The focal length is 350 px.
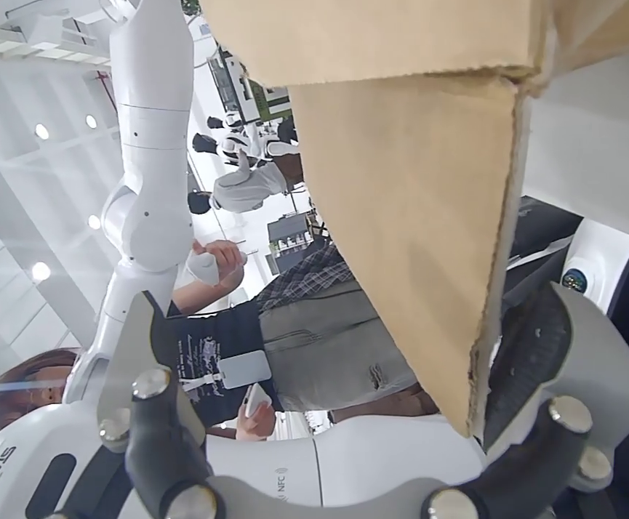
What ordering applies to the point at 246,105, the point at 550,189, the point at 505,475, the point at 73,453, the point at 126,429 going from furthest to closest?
the point at 246,105 > the point at 73,453 > the point at 550,189 > the point at 126,429 > the point at 505,475

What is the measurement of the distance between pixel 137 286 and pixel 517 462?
1.768 feet

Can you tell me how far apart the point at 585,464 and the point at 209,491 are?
0.251 ft

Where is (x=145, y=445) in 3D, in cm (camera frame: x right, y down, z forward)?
(-3.5, 3.8, 7.0)

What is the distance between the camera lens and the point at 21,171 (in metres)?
4.597

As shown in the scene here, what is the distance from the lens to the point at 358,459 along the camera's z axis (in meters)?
0.328

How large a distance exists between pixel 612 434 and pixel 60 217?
20.105 ft

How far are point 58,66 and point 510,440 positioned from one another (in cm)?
745.2

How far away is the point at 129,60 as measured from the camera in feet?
1.258

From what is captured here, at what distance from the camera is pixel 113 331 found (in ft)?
1.693

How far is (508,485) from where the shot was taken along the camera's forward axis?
0.057 metres

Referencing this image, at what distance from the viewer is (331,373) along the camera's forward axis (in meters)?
0.697

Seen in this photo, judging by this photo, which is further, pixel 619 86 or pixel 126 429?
pixel 619 86

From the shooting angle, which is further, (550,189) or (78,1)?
(78,1)

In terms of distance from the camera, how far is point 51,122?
17.042ft

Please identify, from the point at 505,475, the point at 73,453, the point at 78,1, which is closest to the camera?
the point at 505,475

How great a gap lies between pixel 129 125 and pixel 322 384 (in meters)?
0.554

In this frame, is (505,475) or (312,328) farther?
(312,328)

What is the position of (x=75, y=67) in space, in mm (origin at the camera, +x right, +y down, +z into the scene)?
(-3952, -3149, 5852)

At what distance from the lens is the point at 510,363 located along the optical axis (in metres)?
0.082

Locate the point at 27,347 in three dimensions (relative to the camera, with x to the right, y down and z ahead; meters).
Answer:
(-3.525, 1.084, 4.267)

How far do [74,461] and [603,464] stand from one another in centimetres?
45.0

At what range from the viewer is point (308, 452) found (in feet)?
1.152
